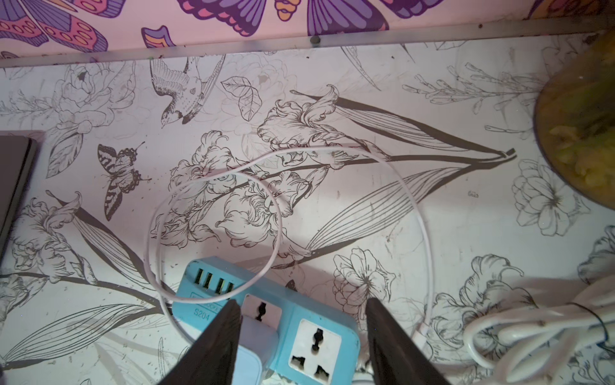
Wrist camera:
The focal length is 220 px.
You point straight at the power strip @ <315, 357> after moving 0.9 cm right and 9.3 cm down.
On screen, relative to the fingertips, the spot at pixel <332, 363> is lower.
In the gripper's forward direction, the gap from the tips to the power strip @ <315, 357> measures 3.2 cm.
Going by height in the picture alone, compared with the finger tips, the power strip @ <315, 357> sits lower.
